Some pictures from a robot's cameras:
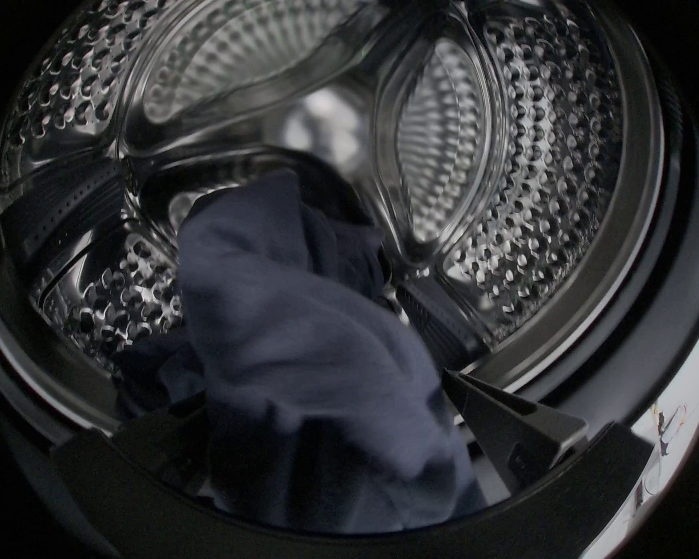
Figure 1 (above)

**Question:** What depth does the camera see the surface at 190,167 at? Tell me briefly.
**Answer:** It's about 14.4 centimetres away.

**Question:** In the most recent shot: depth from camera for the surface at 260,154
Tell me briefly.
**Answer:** Somewhere near 15.4 centimetres.

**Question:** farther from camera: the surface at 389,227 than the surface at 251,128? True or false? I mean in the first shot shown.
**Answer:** True.

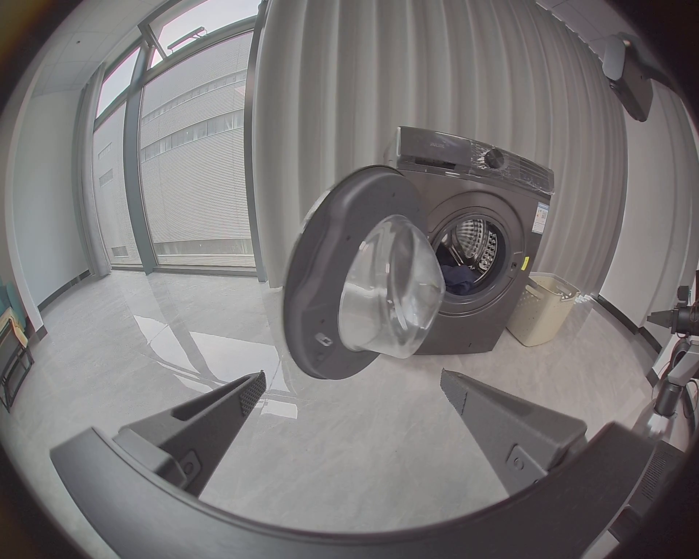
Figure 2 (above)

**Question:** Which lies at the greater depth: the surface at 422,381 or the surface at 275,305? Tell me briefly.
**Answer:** the surface at 275,305

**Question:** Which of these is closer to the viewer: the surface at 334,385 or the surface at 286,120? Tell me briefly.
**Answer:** Should be the surface at 334,385.

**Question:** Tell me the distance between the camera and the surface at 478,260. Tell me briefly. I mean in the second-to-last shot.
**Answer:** It's 24.3 centimetres away.

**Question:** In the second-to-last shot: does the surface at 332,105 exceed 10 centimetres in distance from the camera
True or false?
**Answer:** True.

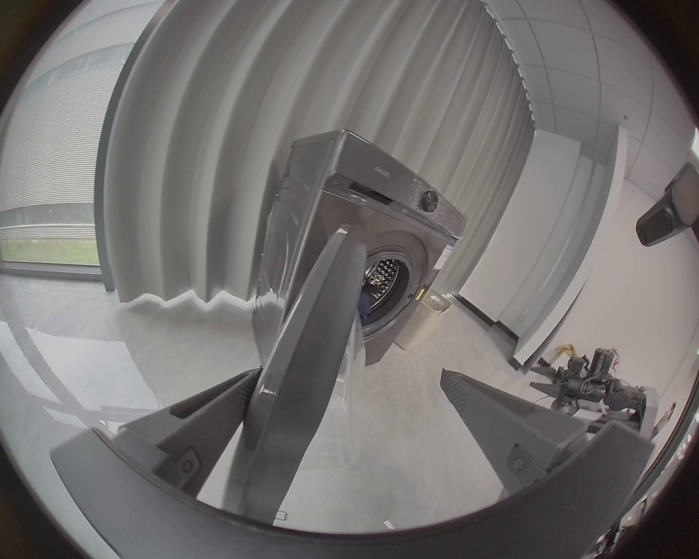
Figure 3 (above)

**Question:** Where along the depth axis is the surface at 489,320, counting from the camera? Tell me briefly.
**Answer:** Roughly 229.6 centimetres.

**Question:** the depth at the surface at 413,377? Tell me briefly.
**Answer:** The camera is 96.1 centimetres from the surface at 413,377.

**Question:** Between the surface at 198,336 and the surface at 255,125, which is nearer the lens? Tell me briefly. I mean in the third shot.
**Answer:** The surface at 255,125 is nearer the lens.

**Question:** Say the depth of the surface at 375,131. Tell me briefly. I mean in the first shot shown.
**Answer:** Somewhere near 15.4 centimetres.

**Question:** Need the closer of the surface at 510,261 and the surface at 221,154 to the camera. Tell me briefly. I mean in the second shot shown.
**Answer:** I'd say the surface at 510,261.

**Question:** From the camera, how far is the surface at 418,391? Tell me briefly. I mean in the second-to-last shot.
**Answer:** That's 61.6 centimetres.

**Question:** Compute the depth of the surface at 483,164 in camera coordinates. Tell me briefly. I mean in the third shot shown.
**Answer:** The depth is 130.3 centimetres.

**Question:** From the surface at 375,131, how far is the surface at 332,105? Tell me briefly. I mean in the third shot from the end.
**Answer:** About 4.8 centimetres.

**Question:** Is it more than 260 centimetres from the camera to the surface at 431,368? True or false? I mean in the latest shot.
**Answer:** False.

